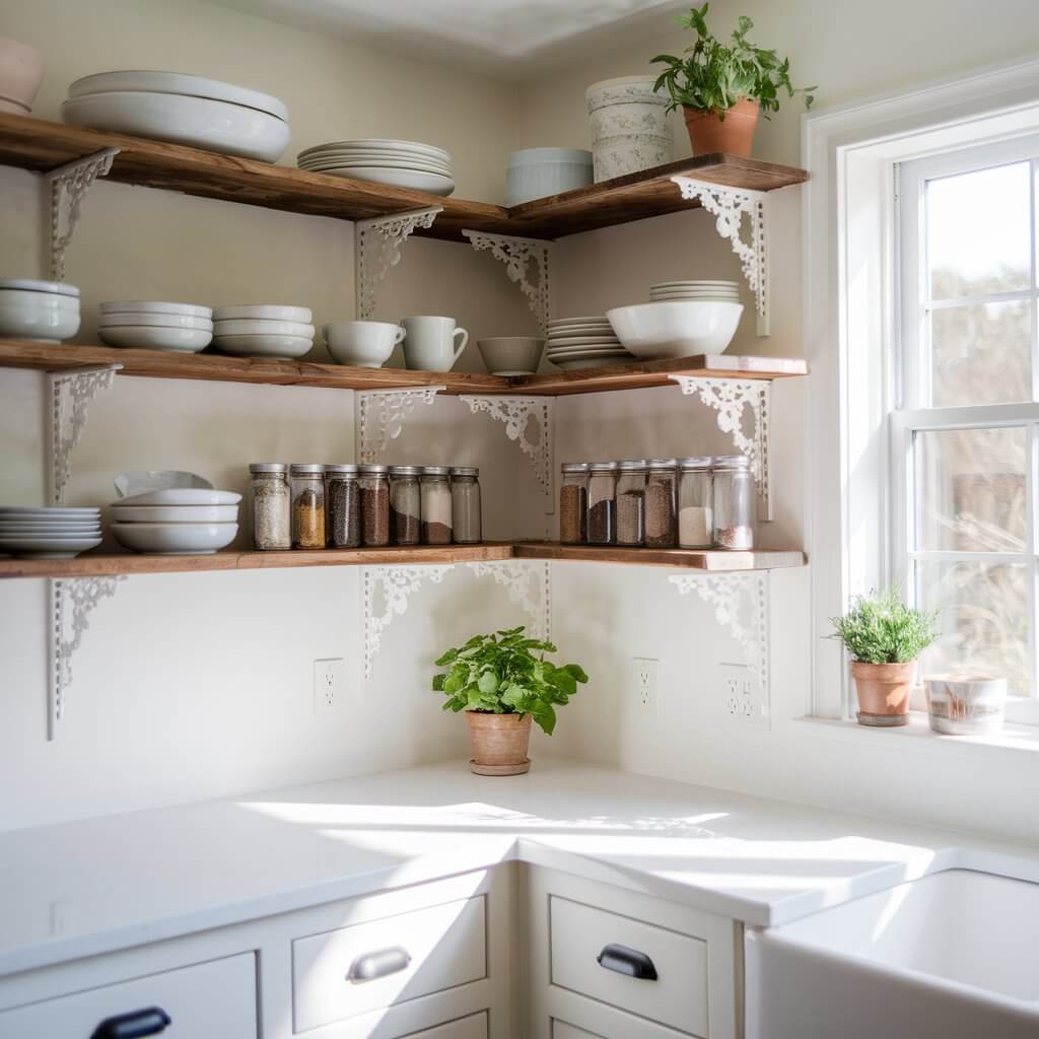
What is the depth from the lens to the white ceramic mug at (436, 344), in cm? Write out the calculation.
Opposite edges: (402, 342), (468, 341)
Physical span across the view ~ 13.5 cm
Apparent span = sqrt((468 - 402)**2 + (342 - 341)**2) = 66 px
Focal length ~ 1230 px
Depth = focal length * physical span / apparent span = 1230 * 13.5 / 66 = 251.6 cm
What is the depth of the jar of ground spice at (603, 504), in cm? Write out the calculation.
Opposite edges: (601, 463), (601, 545)
Physical span across the view ~ 16.9 cm
Apparent span = 545 - 463 = 82 px
Depth = focal length * physical span / apparent span = 1230 * 16.9 / 82 = 253.5 cm
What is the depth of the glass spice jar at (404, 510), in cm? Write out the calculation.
Opposite edges: (404, 465), (406, 546)
Physical span across the view ~ 16.6 cm
Apparent span = sqrt((406 - 404)**2 + (546 - 465)**2) = 81 px
Depth = focal length * physical span / apparent span = 1230 * 16.6 / 81 = 252.1 cm
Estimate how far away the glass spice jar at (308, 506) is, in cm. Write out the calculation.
Opposite edges: (306, 464), (310, 549)
Physical span across the view ~ 16.5 cm
Apparent span = sqrt((310 - 306)**2 + (549 - 464)**2) = 85 px
Depth = focal length * physical span / apparent span = 1230 * 16.5 / 85 = 238.8 cm
